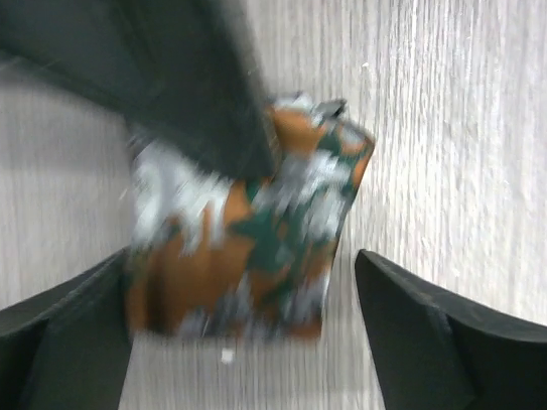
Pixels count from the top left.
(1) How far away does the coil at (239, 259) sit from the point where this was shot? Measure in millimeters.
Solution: I'd say 106 millimeters.
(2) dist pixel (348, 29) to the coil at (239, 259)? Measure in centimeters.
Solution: They're about 10.5 centimeters apart.
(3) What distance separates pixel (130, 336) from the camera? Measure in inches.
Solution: I'd say 5.1 inches.
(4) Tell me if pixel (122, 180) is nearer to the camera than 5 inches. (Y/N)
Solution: N
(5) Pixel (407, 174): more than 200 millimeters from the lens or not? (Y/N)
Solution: N
